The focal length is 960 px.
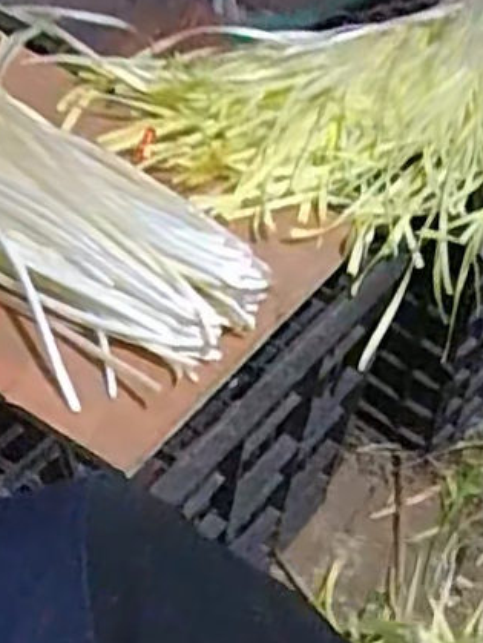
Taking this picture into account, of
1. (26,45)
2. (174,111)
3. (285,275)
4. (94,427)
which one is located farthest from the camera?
(26,45)

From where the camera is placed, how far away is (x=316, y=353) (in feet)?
2.16

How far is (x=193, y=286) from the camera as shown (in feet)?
1.97

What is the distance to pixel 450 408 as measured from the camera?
0.92 meters

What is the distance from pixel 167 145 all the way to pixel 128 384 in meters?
0.22

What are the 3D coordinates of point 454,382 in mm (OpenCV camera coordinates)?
(200, 58, 886)

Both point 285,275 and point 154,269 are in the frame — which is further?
point 285,275

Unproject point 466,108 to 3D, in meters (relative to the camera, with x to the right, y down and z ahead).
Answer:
(0.202, -0.188, 0.863)

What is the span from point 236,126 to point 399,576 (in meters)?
0.42

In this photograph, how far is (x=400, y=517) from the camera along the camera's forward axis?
89.5 centimetres

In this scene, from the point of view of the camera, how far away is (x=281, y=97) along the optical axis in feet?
2.69

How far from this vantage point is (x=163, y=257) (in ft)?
1.99

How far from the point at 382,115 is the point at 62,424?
1.337 ft

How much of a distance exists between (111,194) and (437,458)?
462mm

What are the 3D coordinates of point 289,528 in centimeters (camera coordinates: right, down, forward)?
(4.5, 19.4, 88.0)

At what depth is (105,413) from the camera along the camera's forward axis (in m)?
0.58

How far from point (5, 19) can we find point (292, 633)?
63.9cm

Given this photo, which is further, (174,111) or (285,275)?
(174,111)

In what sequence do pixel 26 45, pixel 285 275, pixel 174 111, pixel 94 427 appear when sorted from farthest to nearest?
1. pixel 26 45
2. pixel 174 111
3. pixel 285 275
4. pixel 94 427

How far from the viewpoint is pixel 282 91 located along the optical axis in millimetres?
826

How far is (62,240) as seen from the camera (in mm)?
609

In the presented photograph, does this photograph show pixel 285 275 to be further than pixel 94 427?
Yes

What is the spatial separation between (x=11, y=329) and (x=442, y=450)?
0.49 m
